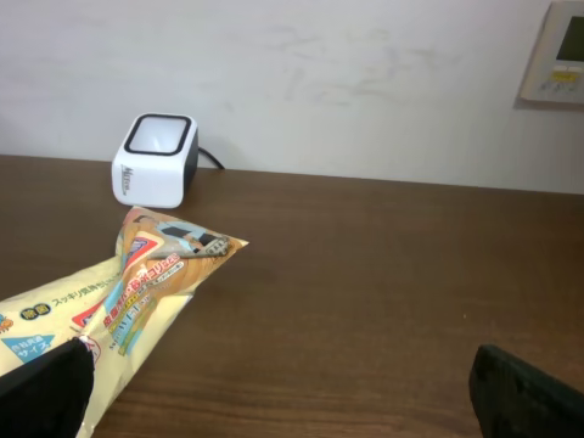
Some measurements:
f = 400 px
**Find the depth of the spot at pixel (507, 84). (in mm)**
about 569 mm

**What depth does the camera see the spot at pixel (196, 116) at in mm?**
about 591 mm

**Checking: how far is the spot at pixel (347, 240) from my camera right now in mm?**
about 468 mm

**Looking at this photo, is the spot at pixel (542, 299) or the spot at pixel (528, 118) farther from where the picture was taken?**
the spot at pixel (528, 118)

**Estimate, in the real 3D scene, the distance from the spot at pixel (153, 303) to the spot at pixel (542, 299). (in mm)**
about 371 mm

